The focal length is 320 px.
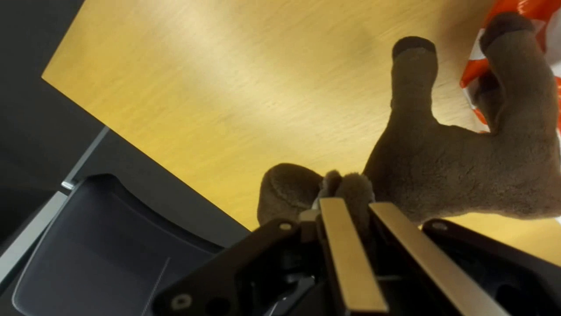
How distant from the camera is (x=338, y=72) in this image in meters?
0.336

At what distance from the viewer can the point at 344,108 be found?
36.9 cm

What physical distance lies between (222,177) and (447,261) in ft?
1.418

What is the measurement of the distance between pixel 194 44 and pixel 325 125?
17.3 cm

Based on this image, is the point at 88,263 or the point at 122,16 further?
the point at 88,263

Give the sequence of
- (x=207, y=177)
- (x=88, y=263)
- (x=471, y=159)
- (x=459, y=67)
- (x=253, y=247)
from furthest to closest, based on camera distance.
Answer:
(x=88, y=263) > (x=207, y=177) > (x=459, y=67) > (x=471, y=159) > (x=253, y=247)

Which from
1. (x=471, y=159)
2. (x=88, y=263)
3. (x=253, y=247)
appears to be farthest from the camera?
(x=88, y=263)

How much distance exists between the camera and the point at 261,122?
0.404 meters

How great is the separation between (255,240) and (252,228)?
0.510 metres

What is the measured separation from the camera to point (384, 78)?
13.09 inches

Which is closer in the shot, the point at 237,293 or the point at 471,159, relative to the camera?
the point at 237,293

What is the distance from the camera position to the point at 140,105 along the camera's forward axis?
417 millimetres

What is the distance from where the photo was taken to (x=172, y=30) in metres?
0.331

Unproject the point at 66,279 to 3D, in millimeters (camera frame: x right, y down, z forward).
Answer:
(-414, 229, 619)

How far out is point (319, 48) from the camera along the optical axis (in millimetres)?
321

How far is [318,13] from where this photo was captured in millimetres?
296

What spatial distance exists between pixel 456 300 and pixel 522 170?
0.355 feet

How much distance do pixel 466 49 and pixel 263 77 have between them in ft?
0.653

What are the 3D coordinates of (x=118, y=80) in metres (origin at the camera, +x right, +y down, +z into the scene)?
(-0.200, -0.097, 0.394)

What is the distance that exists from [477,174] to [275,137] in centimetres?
28.7

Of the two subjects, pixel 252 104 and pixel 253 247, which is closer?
pixel 253 247

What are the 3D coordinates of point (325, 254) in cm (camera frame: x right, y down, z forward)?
(1.3, 2.9, 9.9)

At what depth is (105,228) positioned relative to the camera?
0.660 meters
